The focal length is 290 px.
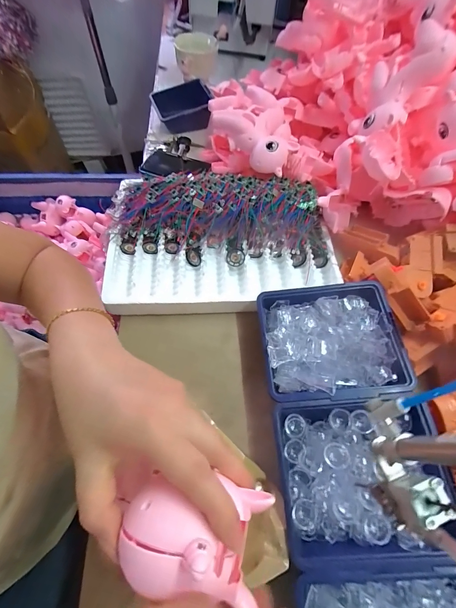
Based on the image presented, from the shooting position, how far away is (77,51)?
3.249ft

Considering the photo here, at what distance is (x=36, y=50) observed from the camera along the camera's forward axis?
1.020 metres

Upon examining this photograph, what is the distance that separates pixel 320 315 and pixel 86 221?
87.4 centimetres

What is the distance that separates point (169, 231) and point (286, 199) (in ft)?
0.642

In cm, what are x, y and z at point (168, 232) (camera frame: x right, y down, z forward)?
(-9.3, -11.2, 45.2)

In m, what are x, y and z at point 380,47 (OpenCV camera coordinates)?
(0.240, -0.404, 0.453)

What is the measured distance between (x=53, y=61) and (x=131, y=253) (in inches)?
43.18

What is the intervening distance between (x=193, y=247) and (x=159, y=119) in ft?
1.228

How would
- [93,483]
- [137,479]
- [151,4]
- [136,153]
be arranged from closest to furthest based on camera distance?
[93,483] < [137,479] < [151,4] < [136,153]

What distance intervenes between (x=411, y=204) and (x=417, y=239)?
0.073 m

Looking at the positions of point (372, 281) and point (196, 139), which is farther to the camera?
point (196, 139)

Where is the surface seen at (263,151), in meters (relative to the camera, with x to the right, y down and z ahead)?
(0.059, -0.250, 0.470)

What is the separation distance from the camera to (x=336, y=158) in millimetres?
489

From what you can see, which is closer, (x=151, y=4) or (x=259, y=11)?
(x=259, y=11)

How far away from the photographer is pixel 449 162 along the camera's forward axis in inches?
14.75

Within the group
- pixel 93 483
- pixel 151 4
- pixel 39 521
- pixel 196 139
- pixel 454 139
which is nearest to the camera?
pixel 93 483

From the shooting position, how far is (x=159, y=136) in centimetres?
62.3

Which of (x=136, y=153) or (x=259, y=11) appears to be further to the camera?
(x=136, y=153)

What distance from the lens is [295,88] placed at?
0.554 m

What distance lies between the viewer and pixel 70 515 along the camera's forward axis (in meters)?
0.366

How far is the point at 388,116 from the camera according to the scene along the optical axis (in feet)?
1.297

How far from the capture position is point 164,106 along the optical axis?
621 mm

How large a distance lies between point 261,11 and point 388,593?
1.036 m
